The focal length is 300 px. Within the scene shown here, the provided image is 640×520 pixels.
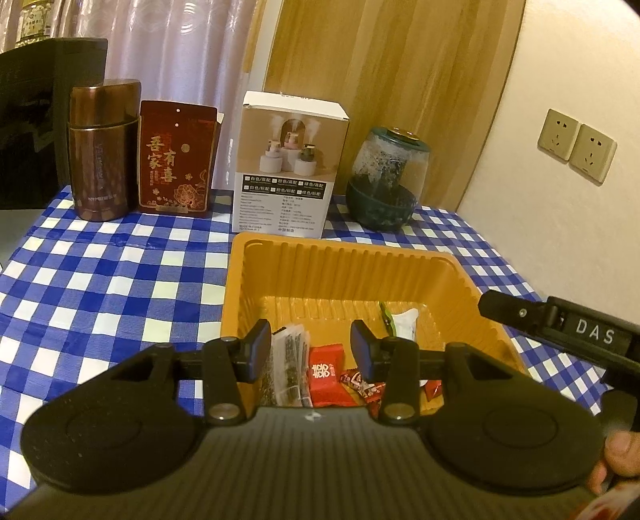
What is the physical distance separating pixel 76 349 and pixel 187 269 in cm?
16.3

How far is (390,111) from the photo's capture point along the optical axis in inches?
19.64

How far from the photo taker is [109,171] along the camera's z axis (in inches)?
12.89

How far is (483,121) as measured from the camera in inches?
21.70

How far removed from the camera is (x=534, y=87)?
0.428 metres

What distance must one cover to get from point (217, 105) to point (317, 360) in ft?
4.029

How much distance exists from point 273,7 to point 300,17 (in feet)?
0.423

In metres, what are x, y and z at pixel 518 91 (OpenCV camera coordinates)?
(0.459, -0.361, 0.473)

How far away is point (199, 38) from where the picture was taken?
933 mm

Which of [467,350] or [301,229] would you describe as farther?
[301,229]

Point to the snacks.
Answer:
(326, 374)

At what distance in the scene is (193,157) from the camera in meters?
0.367

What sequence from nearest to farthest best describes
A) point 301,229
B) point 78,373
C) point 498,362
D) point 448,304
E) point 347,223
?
1. point 498,362
2. point 78,373
3. point 448,304
4. point 301,229
5. point 347,223

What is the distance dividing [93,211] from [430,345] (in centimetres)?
48.1

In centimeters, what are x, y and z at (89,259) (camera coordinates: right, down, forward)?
(-27.5, 0.7, 29.4)

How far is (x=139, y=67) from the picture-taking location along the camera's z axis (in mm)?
941

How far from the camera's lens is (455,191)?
25.82 inches

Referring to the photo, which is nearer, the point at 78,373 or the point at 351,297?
the point at 78,373

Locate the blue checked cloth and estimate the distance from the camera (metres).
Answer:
(104, 280), 0.278 metres
